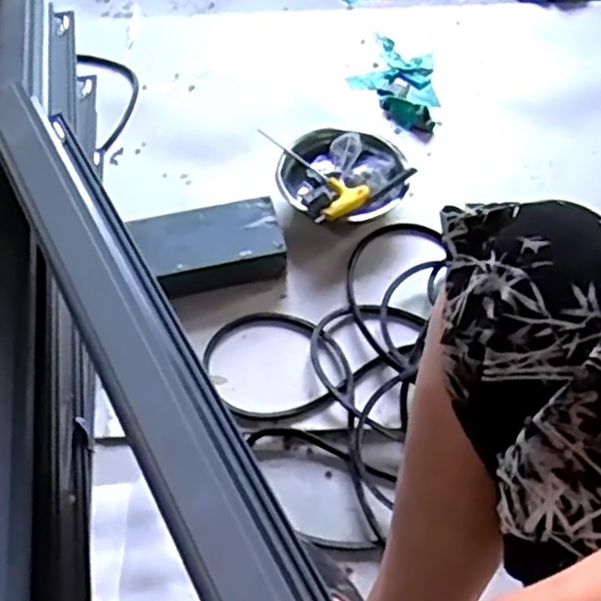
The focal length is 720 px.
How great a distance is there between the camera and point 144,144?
3.764ft

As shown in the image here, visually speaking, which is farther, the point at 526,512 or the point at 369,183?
the point at 369,183

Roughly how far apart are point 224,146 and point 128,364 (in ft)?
2.615

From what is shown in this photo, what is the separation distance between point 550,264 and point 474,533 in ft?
0.712

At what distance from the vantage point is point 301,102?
47.52 inches

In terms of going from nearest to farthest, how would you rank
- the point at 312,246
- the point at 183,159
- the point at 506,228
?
the point at 506,228, the point at 312,246, the point at 183,159

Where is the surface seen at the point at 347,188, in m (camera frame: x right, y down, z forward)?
(0.066, -0.156, 1.015)

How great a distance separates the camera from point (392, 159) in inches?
41.50

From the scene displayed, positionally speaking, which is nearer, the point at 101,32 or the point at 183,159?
the point at 183,159

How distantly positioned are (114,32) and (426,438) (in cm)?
106.7

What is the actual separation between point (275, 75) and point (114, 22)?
1.105 feet

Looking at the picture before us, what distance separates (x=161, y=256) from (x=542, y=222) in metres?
0.570

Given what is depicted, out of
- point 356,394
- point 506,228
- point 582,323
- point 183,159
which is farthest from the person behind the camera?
point 183,159

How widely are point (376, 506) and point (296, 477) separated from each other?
3.79 inches

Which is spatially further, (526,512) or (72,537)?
(72,537)

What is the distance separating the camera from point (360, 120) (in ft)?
3.902

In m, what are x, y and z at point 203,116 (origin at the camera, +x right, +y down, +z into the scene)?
(-0.160, -0.304, 1.192)

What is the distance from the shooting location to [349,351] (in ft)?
3.018

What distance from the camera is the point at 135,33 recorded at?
1.303 m

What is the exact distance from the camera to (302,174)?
3.519ft

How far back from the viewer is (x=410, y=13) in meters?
1.359

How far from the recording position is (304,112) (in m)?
1.199

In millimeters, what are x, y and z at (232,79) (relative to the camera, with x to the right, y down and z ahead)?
(-117, -379, 1237)
